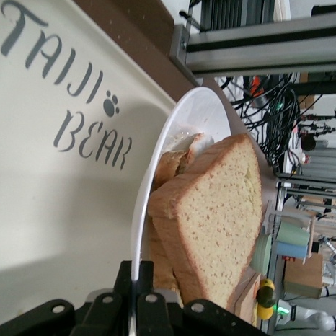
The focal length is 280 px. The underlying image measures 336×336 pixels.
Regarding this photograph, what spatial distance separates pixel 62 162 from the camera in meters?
0.183

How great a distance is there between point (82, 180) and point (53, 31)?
99 mm

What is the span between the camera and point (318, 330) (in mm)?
2261

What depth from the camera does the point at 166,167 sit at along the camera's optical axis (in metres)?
0.202

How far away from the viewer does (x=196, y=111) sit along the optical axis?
226mm

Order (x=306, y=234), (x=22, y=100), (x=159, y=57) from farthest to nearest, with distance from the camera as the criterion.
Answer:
(x=306, y=234), (x=159, y=57), (x=22, y=100)

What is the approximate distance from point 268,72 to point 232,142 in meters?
0.133

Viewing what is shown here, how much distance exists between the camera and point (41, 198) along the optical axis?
0.169 metres

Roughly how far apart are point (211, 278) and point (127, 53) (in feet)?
0.627

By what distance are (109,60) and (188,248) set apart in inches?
5.99

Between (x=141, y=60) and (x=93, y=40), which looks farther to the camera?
(x=141, y=60)

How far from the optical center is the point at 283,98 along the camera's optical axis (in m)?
0.925

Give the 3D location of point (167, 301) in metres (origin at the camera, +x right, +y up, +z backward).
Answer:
(0.000, -0.059, -0.122)

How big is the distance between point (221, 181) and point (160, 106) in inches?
4.96

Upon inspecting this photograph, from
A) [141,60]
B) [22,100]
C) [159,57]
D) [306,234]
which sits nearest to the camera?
[22,100]

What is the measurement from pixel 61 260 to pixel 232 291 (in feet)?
0.419

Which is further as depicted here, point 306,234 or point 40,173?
point 306,234

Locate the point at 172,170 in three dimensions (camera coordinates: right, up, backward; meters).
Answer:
(0.003, -0.002, -0.198)

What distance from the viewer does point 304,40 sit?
27.4 cm

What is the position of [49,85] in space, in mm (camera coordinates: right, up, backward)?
(-73, 51, -169)

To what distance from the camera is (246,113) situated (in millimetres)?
679

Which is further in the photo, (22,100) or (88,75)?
(88,75)

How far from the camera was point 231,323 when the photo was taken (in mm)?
100
